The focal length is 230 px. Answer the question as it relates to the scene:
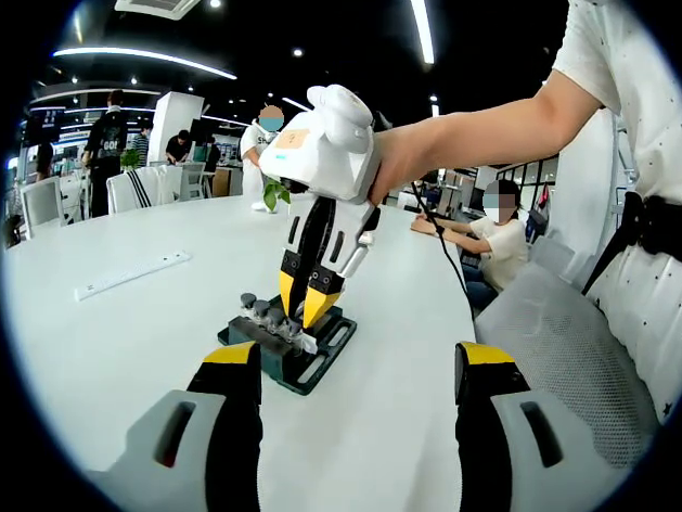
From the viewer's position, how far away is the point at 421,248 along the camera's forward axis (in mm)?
820

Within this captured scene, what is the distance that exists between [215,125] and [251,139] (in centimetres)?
508.4

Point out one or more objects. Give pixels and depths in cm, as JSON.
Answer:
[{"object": "vise", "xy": [285, 347], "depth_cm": 21.1}]

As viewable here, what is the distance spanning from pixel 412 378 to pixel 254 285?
299mm

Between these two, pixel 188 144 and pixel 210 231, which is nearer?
pixel 210 231

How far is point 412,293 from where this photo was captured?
465 millimetres

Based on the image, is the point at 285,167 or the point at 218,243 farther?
the point at 218,243

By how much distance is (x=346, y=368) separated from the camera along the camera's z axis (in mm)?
252

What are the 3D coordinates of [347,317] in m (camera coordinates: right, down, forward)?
(0.010, 0.097, 0.354)

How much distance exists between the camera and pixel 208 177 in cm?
268.9

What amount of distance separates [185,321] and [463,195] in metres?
4.88

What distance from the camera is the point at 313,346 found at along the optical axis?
0.763 feet

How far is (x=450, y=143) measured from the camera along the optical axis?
0.569 feet

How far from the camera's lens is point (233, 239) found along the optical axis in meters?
0.58

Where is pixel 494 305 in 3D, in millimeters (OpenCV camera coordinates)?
(277, 92, 339)

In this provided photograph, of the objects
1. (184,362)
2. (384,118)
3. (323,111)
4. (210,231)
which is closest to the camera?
(323,111)

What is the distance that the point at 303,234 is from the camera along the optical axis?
0.21 m

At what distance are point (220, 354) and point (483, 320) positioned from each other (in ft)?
1.38
